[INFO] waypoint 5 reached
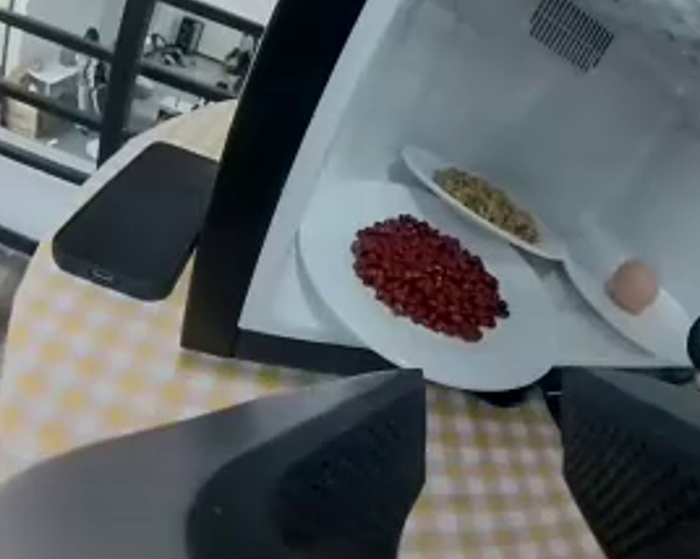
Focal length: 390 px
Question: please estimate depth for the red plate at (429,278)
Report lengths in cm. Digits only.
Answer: 20

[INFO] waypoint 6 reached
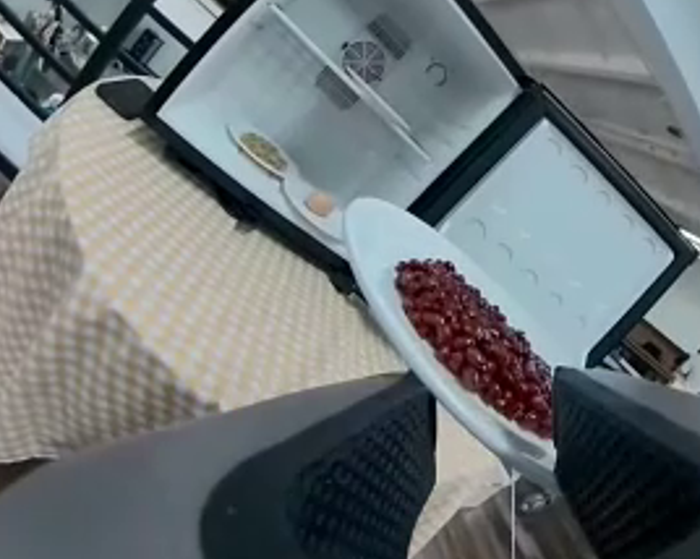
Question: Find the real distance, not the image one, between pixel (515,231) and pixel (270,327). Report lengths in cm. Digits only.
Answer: 38

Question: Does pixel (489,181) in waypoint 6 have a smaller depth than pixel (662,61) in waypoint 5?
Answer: Nope.

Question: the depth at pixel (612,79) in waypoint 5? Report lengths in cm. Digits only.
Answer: 29

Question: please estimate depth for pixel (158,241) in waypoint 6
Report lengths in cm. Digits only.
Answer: 48

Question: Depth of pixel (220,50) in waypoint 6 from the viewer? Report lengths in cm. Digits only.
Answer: 51

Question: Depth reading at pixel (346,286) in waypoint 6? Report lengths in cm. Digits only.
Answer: 70

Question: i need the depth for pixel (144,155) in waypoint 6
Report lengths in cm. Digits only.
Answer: 57

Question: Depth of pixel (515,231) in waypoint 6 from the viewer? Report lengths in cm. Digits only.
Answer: 58

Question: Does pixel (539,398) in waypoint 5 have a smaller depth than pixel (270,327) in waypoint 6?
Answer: Yep.

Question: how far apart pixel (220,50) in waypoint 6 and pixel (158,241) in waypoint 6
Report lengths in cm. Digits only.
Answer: 27

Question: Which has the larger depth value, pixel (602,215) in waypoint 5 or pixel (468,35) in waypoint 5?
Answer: pixel (602,215) in waypoint 5

